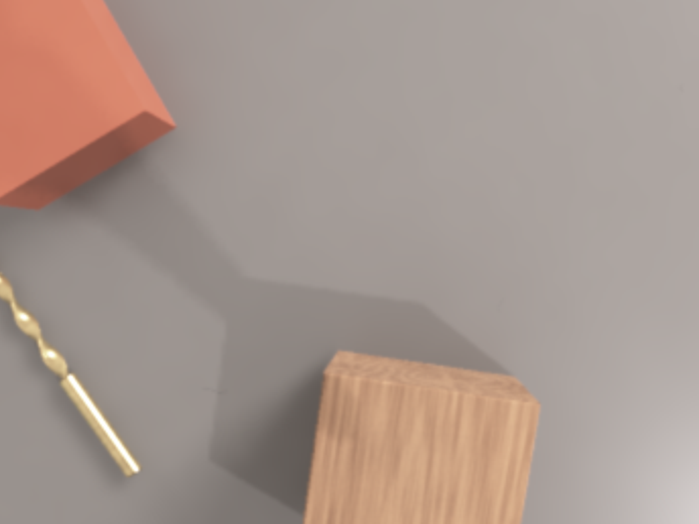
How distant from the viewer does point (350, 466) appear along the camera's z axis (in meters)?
0.193

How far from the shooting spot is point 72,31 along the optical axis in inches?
8.35

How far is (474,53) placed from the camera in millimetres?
236

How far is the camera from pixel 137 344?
0.241m

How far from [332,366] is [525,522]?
0.239 feet

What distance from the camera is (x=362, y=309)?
0.780 feet

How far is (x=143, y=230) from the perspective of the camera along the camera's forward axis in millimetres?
241

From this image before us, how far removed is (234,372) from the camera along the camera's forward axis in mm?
240

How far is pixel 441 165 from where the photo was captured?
236 millimetres

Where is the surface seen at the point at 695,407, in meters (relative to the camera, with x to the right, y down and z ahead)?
(0.087, 0.037, 0.233)

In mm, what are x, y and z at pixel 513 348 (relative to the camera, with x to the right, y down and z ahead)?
(41, 22, 236)
